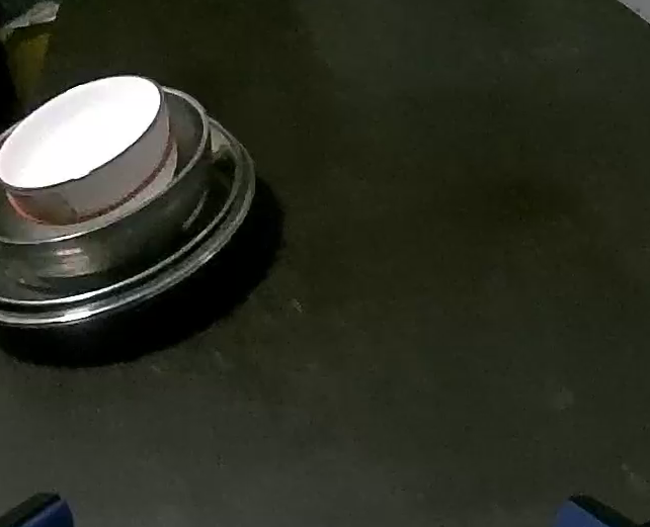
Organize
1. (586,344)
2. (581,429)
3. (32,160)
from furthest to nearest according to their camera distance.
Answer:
(32,160), (586,344), (581,429)

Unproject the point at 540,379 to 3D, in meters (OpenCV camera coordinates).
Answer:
(0.086, 0.046, 0.290)

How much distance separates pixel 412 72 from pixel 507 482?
31.7 centimetres

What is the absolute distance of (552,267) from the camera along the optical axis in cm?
33.7

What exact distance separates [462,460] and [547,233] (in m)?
0.14

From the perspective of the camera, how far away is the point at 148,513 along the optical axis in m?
0.26

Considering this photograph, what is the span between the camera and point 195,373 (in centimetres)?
31.2

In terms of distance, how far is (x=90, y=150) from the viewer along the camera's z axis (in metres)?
0.32

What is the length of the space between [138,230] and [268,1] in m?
0.38

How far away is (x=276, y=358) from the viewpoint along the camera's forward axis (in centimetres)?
31.3

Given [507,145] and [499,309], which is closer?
[499,309]

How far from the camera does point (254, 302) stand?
0.34 metres

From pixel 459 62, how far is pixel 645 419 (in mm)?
306

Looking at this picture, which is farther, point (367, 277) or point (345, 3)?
point (345, 3)

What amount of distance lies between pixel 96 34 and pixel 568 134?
414 mm

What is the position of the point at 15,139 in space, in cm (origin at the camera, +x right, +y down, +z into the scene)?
(-15.3, -6.4, 34.9)

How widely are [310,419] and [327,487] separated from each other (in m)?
0.03

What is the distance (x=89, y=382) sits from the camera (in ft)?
1.03

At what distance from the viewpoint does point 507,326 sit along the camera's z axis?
1.027 ft

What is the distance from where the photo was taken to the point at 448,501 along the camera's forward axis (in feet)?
0.83

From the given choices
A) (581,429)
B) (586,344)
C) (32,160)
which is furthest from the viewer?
(32,160)

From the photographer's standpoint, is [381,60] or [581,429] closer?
[581,429]

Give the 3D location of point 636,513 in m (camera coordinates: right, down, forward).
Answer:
(0.110, 0.086, 0.238)
